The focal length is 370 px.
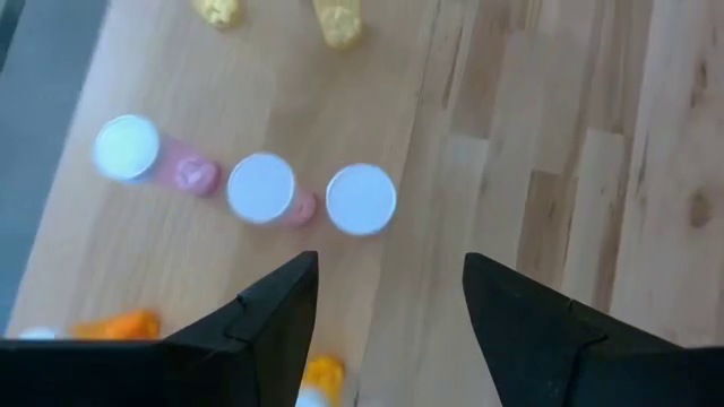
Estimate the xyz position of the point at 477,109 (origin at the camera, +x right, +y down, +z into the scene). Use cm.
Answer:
(10.9, -9.4, 35.1)

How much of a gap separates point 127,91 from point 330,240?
0.15 m

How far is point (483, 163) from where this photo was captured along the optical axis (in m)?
0.34

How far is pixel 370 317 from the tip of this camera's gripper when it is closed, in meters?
0.09

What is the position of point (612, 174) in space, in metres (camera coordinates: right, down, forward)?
(0.229, -0.030, 0.336)

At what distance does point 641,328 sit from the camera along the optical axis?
0.32m

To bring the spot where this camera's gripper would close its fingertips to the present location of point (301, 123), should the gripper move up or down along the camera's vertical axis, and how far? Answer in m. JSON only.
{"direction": "up", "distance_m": 0.065}

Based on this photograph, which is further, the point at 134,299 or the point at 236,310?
the point at 134,299

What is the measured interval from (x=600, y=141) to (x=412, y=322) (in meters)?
0.24

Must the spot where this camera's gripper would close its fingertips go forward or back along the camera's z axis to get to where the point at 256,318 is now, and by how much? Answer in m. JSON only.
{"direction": "back", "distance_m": 0.044}

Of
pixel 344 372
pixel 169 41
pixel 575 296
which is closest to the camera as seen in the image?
pixel 344 372

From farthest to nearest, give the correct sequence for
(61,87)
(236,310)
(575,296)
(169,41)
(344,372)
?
(61,87) → (575,296) → (169,41) → (344,372) → (236,310)

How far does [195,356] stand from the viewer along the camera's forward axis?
42 mm

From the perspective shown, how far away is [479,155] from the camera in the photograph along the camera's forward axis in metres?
0.34

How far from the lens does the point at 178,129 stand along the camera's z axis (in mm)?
206

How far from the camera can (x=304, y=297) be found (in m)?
0.09

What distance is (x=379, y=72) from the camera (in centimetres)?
20.3

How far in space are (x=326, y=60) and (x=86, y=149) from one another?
148 mm

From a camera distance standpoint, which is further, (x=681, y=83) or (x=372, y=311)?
(x=681, y=83)

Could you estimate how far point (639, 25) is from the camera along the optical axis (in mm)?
351

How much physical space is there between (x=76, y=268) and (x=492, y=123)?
13.29 inches

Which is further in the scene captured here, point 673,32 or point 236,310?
point 673,32

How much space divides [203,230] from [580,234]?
1.032 feet

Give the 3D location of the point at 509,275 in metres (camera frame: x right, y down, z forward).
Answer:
(0.035, 0.016, 0.087)

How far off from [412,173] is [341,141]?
0.518 feet

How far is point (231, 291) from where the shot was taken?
19.5 cm

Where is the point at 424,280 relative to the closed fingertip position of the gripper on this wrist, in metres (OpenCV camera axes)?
(0.045, 0.049, 0.225)
